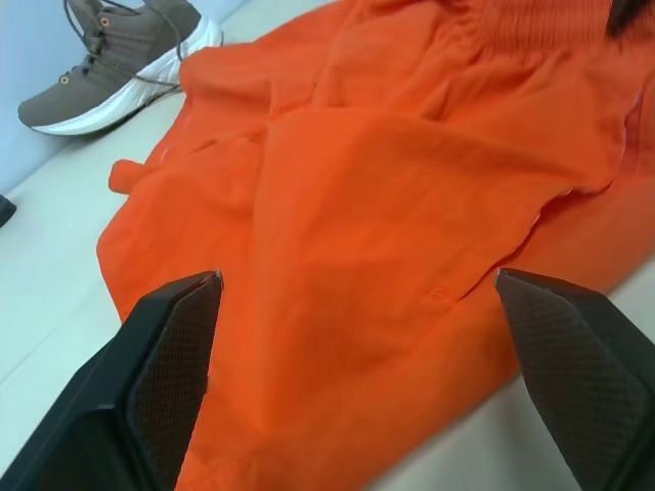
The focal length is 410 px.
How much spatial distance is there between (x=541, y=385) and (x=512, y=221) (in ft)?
0.259

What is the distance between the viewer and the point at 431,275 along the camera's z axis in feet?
0.474

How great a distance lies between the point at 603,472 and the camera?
2.53 inches

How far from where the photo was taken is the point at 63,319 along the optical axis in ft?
0.914

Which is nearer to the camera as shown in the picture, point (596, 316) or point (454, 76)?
point (596, 316)

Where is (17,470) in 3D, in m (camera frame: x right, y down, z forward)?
(-0.041, 0.030, 0.053)

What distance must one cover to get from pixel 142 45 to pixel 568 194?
0.501m

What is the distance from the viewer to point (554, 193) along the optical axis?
0.489ft

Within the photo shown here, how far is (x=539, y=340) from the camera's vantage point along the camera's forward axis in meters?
0.083

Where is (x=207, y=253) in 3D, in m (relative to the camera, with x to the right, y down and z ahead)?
(-0.069, 0.003, 0.231)

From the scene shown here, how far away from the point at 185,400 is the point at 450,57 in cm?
23.5

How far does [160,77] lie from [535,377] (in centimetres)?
54.4

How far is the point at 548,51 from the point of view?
0.217 m

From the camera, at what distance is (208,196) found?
0.242 meters

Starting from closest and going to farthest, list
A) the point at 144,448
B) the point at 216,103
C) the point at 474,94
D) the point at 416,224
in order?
the point at 144,448 < the point at 416,224 < the point at 474,94 < the point at 216,103

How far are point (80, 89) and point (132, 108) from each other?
0.059m

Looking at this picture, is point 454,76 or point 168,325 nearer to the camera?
point 168,325

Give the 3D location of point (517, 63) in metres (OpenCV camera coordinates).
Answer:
(0.103, -0.100, 0.218)

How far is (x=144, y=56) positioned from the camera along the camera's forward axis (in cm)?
48.4

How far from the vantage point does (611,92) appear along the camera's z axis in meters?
0.180

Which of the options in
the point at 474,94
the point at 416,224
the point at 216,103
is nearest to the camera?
the point at 416,224

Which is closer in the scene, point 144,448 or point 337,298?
point 144,448
